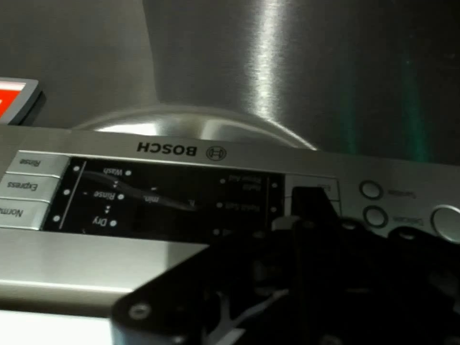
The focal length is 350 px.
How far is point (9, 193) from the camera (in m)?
0.181
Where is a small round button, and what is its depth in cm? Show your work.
Pixel: (375, 216)
Opposite edges: (363, 217), (387, 217)
Apparent size = 387 − 363 = 24 px
True size ≈ 1.3 cm
Distance = focal length × true size / apparent size = 350 × 1.3 / 24 = 19.0 cm
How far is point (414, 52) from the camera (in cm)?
33.0
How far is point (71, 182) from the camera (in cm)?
18.6
